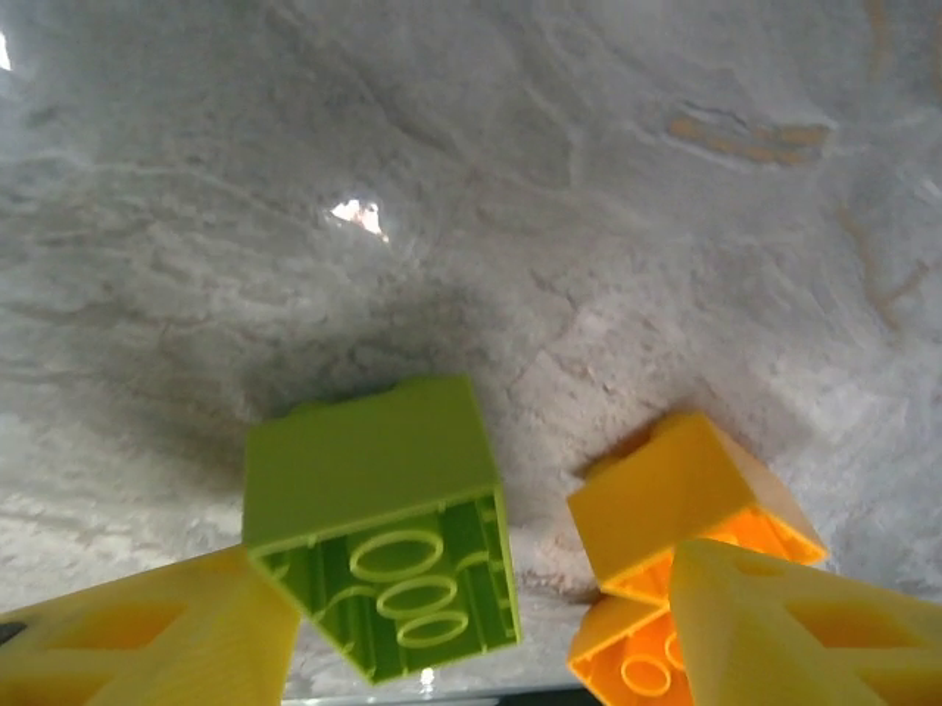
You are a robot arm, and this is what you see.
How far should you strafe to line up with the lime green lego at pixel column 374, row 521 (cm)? 1.4 cm to the left
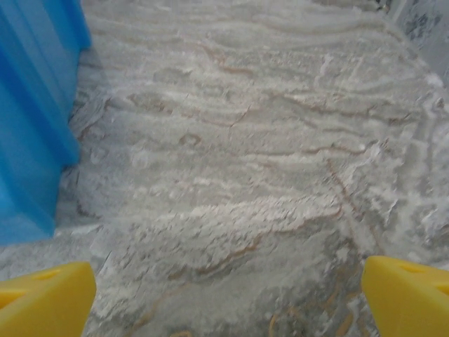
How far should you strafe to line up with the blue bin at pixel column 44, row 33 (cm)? 11.5 cm to the left
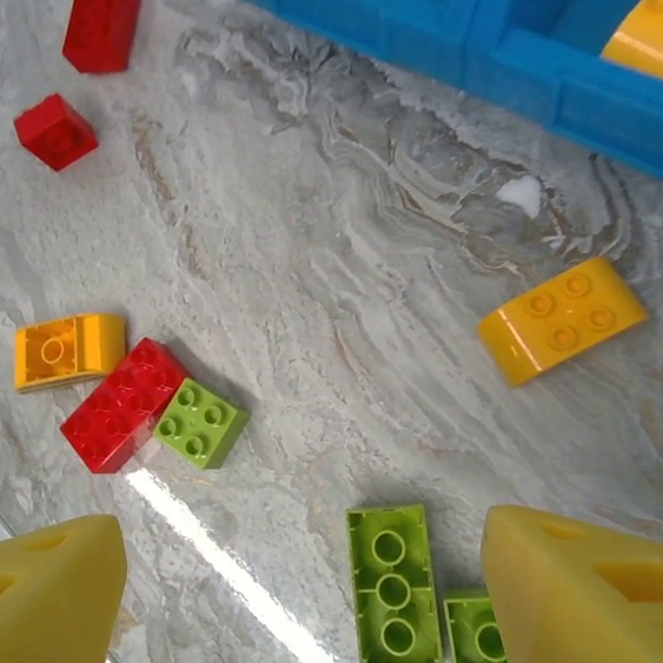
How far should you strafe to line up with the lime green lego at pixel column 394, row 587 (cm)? 3.8 cm to the right
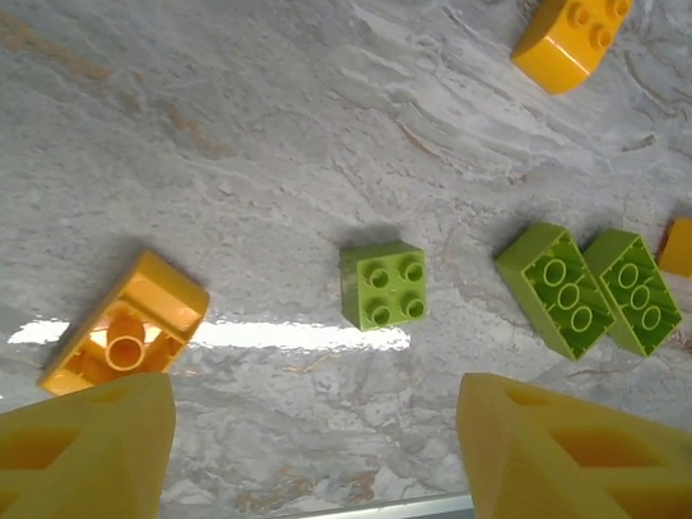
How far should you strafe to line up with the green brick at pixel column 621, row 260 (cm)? 15.6 cm to the right
